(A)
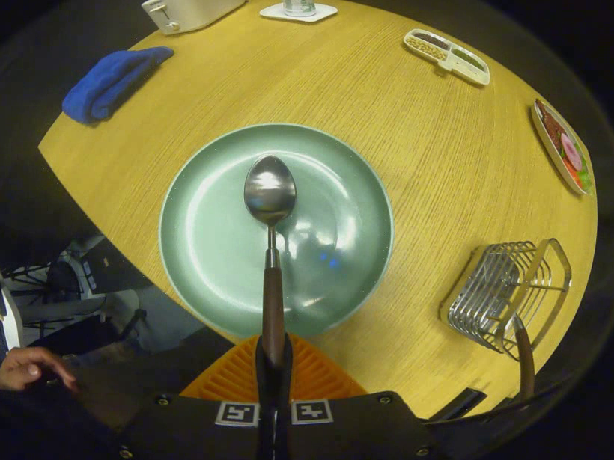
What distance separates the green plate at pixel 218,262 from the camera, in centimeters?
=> 22.1 cm
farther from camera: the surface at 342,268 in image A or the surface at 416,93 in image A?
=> the surface at 416,93 in image A
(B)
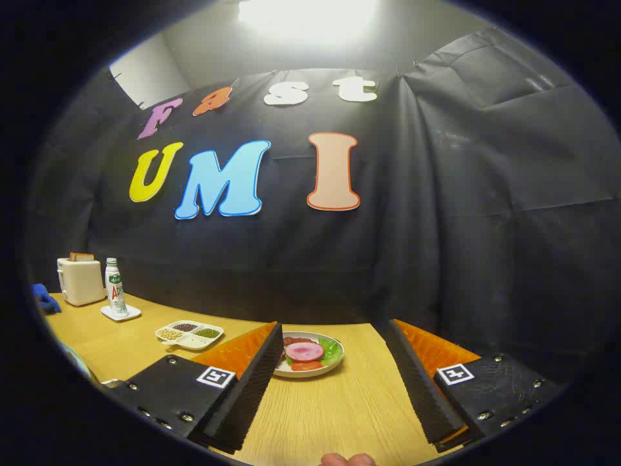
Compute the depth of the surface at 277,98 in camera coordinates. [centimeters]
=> 75.7 cm
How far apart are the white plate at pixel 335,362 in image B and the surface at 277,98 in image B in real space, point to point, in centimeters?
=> 106.2 cm
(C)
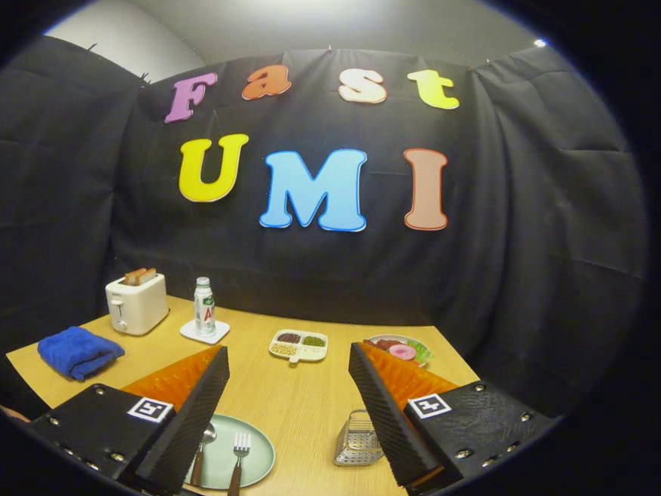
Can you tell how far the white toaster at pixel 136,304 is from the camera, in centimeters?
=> 50.2 cm
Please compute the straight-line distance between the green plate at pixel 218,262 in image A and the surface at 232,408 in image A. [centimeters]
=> 17.7 cm
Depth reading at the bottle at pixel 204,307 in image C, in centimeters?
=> 60.1 cm
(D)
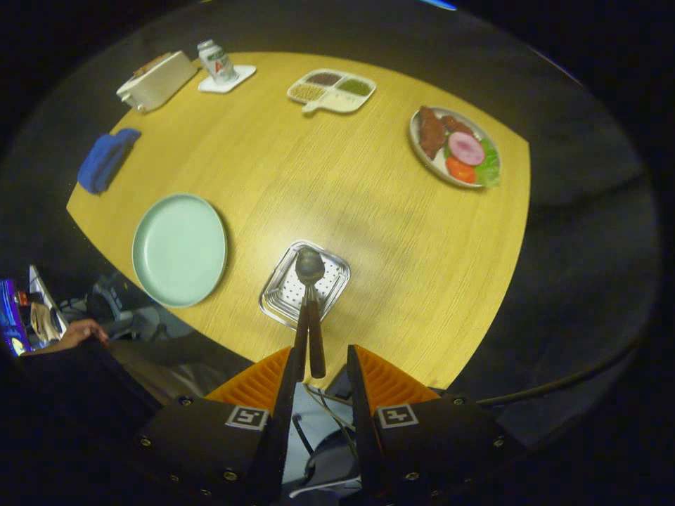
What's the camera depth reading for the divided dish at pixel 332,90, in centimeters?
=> 35.8 cm
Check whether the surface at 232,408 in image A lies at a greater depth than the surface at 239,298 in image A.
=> no
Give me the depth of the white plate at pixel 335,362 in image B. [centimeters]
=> 29.0 cm
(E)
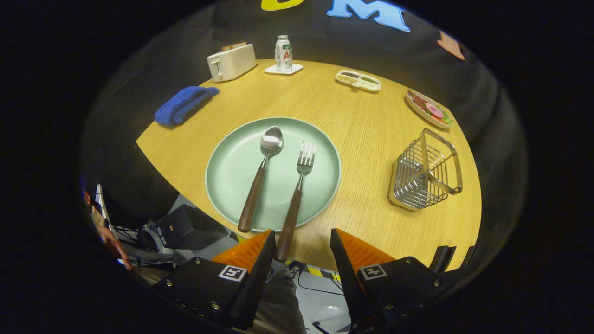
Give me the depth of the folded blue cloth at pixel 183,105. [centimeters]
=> 28.5 cm
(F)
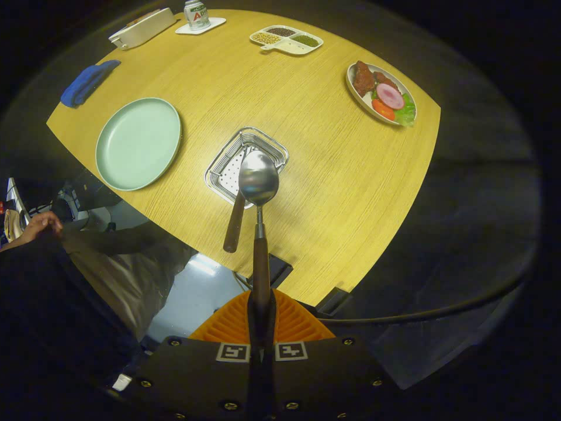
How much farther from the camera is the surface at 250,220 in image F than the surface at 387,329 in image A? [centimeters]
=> 12.8 cm
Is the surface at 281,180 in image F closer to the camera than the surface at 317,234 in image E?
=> no
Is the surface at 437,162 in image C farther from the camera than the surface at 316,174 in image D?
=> yes
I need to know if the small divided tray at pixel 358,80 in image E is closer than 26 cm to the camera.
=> no
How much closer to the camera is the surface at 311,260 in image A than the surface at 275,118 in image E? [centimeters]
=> 4.6 cm
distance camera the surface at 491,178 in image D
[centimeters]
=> 33.3 cm
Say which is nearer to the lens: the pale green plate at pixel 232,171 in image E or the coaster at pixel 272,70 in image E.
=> the pale green plate
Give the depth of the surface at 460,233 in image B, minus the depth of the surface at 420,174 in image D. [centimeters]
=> 13.6 cm
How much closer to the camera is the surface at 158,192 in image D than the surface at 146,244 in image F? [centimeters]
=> 16.1 cm
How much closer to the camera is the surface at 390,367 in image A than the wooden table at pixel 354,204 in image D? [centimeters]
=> 14.5 cm
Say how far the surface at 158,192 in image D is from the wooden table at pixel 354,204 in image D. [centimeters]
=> 38.1 cm
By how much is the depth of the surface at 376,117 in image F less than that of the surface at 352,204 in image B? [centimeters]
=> 31.1 cm
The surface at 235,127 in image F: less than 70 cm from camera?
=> yes
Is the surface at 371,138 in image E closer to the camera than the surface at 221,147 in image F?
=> yes
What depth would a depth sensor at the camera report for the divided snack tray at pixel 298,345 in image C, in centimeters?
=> 63.0 cm
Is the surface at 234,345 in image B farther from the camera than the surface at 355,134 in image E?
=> no
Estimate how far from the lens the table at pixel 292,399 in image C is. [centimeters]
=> 40.5 cm
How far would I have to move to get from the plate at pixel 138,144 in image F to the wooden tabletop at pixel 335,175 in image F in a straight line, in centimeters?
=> 39.6 cm
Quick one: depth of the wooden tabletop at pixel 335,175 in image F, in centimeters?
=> 34.4 cm
